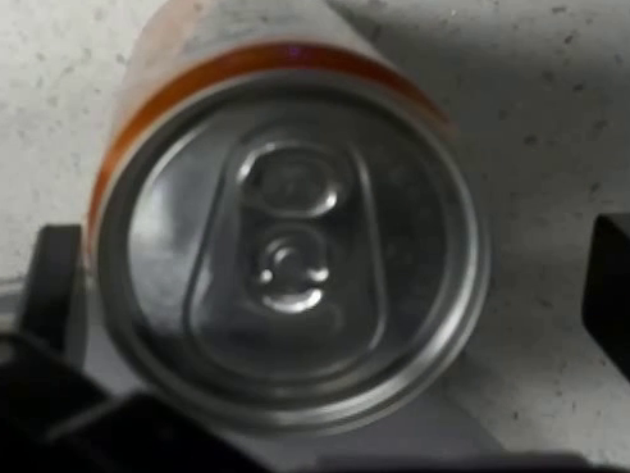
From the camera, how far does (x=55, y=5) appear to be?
0.701 feet

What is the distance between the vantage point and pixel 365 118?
12.6 cm

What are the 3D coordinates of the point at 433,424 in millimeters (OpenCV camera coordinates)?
(30, 50, 263)

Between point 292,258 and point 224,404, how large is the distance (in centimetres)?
2.5

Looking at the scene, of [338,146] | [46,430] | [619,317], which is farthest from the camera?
[619,317]

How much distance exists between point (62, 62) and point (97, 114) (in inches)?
0.61

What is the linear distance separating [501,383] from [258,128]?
163mm

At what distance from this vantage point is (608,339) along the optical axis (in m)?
0.17

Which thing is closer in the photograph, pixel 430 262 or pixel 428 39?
pixel 430 262

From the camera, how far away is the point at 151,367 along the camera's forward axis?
13.5cm

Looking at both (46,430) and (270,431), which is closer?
(46,430)

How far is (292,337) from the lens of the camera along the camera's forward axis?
134mm

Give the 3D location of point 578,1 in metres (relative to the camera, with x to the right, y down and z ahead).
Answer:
(0.061, -0.056, 0.231)

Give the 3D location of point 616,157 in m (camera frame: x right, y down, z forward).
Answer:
(0.073, -0.020, 0.247)

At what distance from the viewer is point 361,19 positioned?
0.23 metres

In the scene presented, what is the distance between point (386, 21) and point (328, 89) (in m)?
0.11

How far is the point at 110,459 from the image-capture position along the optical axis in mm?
90

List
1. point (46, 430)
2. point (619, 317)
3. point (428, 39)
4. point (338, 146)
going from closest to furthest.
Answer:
point (46, 430) < point (338, 146) < point (619, 317) < point (428, 39)

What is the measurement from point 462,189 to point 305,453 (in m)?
0.15

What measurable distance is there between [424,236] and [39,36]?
0.12 meters

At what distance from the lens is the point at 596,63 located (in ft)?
0.78

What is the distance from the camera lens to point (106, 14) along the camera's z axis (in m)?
0.22
